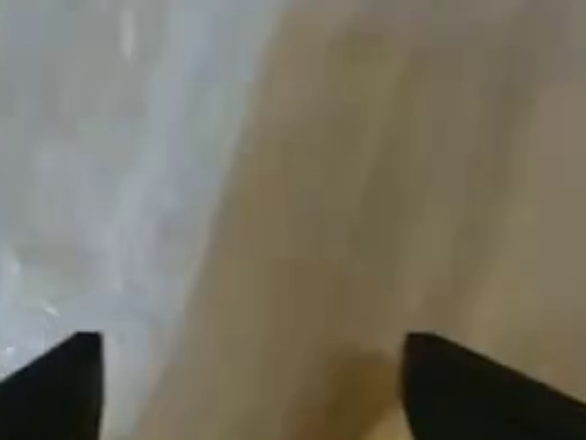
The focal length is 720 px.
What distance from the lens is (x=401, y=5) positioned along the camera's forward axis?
0.197 meters

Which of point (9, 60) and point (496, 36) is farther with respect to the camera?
point (496, 36)

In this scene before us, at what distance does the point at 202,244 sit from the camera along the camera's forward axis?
187 mm

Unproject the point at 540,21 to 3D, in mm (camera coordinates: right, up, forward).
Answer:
(68, 55, 212)

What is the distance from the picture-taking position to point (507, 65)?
0.692 ft

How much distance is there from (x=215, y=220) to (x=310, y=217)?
0.085 ft

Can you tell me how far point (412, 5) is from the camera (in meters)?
0.199

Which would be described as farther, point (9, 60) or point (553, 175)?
point (553, 175)

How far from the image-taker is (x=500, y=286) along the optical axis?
21.6cm

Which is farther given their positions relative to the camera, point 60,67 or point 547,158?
point 547,158

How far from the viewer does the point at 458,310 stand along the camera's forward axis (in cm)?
21.2

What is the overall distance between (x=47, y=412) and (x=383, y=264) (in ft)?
0.457

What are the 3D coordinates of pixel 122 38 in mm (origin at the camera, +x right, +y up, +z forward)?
(-42, 45, 174)

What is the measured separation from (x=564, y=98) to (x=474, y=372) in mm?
147

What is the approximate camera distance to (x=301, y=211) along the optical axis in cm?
19.5

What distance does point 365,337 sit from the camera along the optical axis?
203 millimetres

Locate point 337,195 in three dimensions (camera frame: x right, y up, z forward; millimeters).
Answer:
(11, 6, 198)

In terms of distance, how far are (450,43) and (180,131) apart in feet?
0.257

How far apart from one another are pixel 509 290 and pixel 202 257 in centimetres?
9.1

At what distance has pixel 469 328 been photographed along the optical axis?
8.38 inches

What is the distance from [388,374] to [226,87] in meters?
0.091
